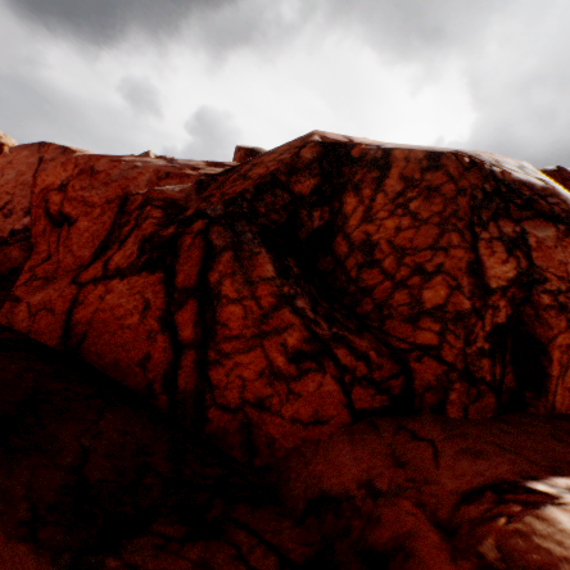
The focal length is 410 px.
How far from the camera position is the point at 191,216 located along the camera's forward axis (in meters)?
9.89

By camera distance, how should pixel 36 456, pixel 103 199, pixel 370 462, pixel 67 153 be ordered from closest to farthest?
1. pixel 36 456
2. pixel 370 462
3. pixel 103 199
4. pixel 67 153

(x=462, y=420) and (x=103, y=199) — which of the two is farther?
(x=103, y=199)

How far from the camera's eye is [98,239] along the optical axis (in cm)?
1158

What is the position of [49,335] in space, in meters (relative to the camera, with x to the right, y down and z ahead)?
(-5.92, 1.29, 10.37)

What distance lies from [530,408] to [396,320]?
332 centimetres

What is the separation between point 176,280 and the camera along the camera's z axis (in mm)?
9303

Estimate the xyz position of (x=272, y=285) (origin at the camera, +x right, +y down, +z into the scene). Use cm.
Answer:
(-24, 3, 826)

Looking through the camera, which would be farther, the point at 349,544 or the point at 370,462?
the point at 370,462

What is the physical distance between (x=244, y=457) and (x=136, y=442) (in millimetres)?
2037

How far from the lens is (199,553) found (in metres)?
5.46

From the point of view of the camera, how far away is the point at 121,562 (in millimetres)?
5017

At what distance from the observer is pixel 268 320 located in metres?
8.08

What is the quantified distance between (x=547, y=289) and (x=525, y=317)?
734 mm

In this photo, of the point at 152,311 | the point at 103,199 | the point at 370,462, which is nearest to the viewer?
the point at 370,462

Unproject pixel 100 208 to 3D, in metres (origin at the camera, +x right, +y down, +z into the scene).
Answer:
(-5.22, -2.14, 11.83)

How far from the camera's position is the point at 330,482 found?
22.4 ft

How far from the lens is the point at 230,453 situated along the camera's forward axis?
804 cm

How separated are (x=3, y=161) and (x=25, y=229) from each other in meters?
17.7

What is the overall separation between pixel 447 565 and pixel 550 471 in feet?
8.05

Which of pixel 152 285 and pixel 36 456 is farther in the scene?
pixel 152 285

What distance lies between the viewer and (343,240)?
9.39 metres

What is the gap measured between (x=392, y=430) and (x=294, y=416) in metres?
1.81
